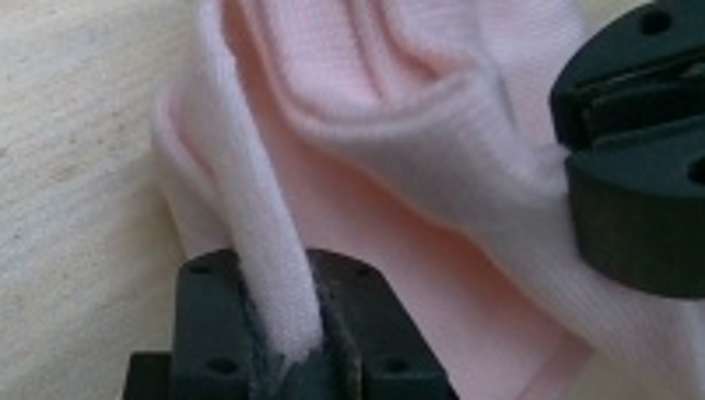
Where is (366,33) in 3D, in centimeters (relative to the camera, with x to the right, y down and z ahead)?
(0.1, -2.0, 9.8)

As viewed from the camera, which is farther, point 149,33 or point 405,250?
point 149,33

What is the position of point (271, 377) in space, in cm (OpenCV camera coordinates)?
(-0.9, 1.9, 8.0)

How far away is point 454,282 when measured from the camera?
0.362 feet

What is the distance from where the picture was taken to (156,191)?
122 mm

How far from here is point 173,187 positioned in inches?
4.34

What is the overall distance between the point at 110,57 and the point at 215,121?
55 mm

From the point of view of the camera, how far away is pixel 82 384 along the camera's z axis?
10.2 centimetres

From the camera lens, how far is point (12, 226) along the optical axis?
10.8 centimetres

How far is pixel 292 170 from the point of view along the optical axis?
9.9 cm

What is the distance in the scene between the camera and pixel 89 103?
124 millimetres

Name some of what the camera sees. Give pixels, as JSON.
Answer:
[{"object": "pink sock", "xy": [412, 82]}]

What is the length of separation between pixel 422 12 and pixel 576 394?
76mm

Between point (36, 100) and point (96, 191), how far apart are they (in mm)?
19

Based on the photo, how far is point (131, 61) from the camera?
0.132 m

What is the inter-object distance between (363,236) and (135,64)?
56 mm

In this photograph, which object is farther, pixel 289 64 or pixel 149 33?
pixel 149 33

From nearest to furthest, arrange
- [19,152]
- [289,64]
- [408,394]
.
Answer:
[408,394], [289,64], [19,152]
